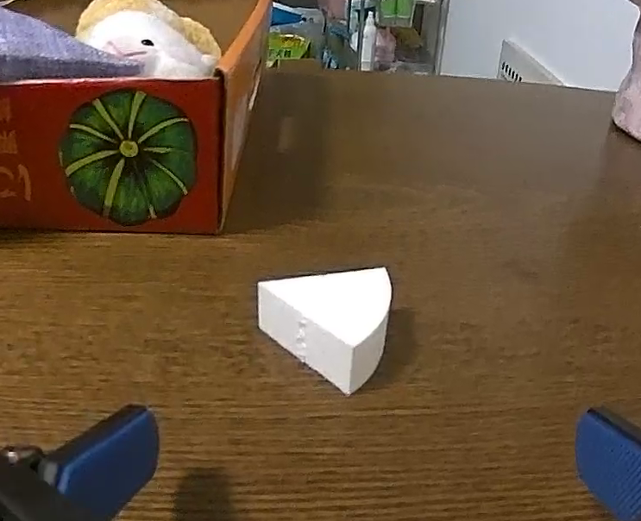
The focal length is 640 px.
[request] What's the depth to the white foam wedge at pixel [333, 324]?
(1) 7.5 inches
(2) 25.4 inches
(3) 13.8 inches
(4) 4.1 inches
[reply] 1
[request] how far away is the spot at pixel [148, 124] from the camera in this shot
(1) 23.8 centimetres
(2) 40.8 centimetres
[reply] 1
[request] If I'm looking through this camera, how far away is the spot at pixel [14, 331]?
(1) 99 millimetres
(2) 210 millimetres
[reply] 2
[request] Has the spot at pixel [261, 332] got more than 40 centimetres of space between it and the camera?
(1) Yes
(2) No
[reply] 2
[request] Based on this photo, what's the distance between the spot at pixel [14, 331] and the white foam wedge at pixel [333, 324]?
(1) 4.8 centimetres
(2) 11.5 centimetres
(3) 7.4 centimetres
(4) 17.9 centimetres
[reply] 2
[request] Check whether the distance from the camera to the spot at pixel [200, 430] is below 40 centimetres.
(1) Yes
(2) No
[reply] 1
